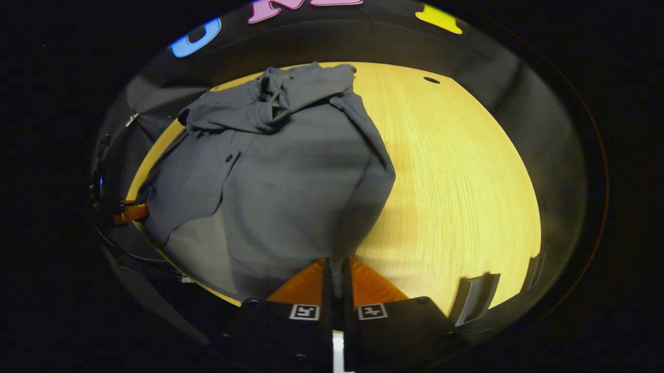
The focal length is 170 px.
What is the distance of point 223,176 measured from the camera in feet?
0.640

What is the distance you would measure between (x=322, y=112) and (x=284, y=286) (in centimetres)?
26.9

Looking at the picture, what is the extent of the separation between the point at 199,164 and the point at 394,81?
48.5 cm

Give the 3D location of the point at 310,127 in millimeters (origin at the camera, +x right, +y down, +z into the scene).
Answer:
(-34, -108, 232)

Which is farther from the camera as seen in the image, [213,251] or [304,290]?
[213,251]

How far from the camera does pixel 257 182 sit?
0.186 meters

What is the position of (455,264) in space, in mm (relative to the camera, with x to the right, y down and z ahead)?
(126, 86, 121)

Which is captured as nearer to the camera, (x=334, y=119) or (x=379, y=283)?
(x=379, y=283)

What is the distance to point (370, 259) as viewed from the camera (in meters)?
0.138

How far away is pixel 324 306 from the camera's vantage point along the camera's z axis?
0.070 m

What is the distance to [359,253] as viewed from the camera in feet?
0.469

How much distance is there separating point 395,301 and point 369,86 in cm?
42.1

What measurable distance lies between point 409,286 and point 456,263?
0.059 metres

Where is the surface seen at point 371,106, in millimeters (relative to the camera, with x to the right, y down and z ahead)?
(70, -173, 260)

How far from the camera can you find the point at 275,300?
7.3 centimetres

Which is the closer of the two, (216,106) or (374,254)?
(374,254)

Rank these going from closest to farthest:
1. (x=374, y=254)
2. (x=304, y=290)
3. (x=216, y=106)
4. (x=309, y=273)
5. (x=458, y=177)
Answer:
1. (x=304, y=290)
2. (x=309, y=273)
3. (x=374, y=254)
4. (x=458, y=177)
5. (x=216, y=106)

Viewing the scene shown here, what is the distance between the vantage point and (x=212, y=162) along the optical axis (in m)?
0.217

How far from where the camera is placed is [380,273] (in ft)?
0.424

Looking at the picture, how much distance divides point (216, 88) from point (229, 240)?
827mm

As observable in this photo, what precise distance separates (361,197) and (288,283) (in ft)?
0.372

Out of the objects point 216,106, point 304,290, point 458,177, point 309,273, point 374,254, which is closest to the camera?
point 304,290

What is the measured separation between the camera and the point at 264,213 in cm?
16.5
